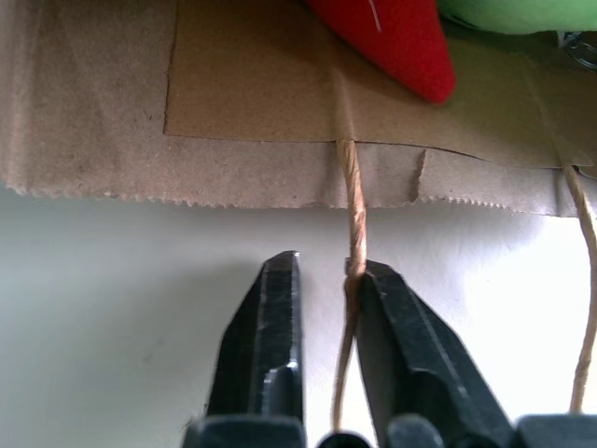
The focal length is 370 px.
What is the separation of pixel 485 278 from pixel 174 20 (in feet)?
0.446

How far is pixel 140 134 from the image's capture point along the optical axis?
9.3cm

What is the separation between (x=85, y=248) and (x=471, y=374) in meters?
0.100

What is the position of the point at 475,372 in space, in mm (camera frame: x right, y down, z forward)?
(31, 26, 62)

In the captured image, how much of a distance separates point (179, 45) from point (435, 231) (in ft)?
0.348

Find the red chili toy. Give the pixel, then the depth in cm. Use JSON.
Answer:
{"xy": [392, 36], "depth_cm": 11.2}

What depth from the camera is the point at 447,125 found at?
119 mm

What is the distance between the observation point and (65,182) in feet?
0.277

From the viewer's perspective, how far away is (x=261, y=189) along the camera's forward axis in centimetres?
10.1

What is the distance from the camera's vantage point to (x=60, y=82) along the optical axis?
0.089 meters

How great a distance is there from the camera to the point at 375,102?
112 millimetres

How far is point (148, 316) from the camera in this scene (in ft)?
0.327

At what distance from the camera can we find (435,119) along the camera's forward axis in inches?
4.65

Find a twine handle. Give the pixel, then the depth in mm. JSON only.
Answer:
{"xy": [352, 233], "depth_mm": 93}

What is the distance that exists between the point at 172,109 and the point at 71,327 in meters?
0.064

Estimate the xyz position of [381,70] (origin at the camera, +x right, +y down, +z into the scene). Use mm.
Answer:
(28, -49, 115)
